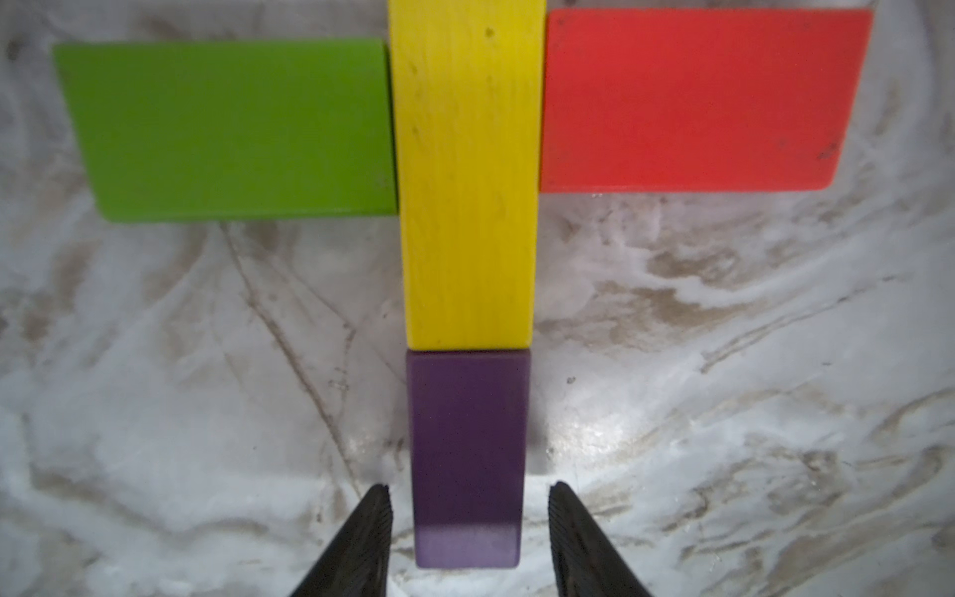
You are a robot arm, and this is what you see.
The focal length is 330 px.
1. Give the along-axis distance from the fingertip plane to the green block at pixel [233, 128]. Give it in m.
For the fingertips to be even with the green block at pixel [233, 128], the arm must advance 0.010 m.
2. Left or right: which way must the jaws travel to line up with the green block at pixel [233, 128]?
Aligning the TCP with the green block at pixel [233, 128] requires a shift to the left.
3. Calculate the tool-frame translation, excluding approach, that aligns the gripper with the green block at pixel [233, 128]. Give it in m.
In the gripper's own frame, pointing the fingers straight at the green block at pixel [233, 128] calls for a shift of 0.046 m to the left and 0.088 m up.
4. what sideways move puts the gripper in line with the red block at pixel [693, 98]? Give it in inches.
Lining my fingers up with the red block at pixel [693, 98] takes a sideways move of 1.7 in to the right.
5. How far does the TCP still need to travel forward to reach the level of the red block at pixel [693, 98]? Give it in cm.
The fingertips would draw even with the red block at pixel [693, 98] after a forward move of 1.2 cm.
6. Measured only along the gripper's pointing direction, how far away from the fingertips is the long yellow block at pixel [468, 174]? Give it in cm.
In the pointing direction, the distance still to close between the jaws and the long yellow block at pixel [468, 174] is 0.9 cm.
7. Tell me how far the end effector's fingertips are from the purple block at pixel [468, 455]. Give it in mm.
The straight-line distance between the gripper tips and the purple block at pixel [468, 455] is 19 mm.
